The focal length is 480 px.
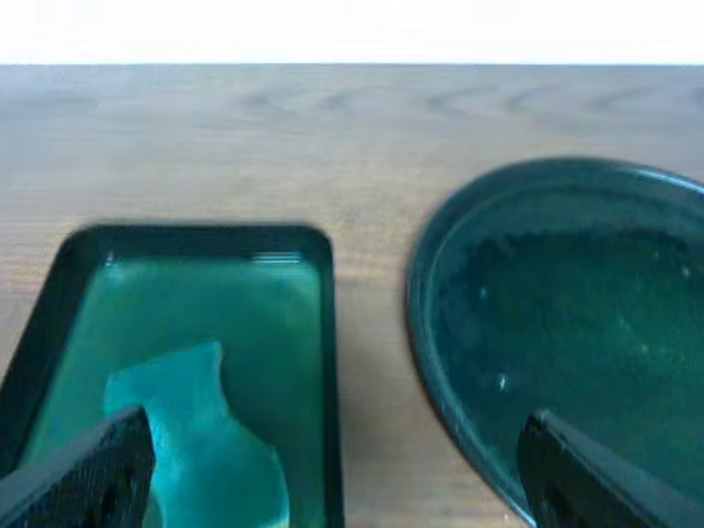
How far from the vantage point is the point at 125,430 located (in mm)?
83

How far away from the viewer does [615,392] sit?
1.041 ft

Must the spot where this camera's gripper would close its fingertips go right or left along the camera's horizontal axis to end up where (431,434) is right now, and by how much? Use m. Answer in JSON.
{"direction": "right", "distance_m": 0.053}

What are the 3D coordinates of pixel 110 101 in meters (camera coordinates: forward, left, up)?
(0.498, 0.258, 0.173)

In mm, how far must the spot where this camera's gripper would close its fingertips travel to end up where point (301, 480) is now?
196

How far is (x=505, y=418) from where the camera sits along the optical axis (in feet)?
0.985

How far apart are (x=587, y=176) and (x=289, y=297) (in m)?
0.300

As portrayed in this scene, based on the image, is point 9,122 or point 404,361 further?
point 9,122

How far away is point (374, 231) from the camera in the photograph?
15.82 inches

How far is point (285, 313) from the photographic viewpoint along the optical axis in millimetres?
337

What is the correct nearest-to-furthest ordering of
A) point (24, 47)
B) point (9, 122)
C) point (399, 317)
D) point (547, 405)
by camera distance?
point (547, 405), point (399, 317), point (9, 122), point (24, 47)

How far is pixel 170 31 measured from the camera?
535mm

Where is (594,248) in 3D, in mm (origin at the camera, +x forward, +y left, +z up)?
(400, -201, 13)

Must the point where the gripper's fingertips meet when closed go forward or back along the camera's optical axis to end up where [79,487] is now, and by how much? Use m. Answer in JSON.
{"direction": "back", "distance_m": 0.026}

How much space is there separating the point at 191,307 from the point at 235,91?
29.4 cm

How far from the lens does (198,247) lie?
35.0 cm

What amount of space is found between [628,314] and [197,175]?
375mm

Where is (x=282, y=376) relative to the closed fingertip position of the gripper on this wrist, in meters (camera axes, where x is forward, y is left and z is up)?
(0.213, 0.041, -0.039)

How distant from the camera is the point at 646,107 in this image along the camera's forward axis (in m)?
0.558

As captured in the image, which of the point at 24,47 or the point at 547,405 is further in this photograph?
the point at 24,47

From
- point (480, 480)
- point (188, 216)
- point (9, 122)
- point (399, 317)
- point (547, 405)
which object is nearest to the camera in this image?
point (480, 480)

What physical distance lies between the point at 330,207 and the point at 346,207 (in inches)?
0.56

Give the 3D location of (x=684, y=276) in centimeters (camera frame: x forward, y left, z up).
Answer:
(38.8, -26.7, -1.0)

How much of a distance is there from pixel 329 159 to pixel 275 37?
0.203 meters

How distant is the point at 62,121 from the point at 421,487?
476mm

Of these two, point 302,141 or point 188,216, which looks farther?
point 302,141

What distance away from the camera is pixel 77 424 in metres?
0.277
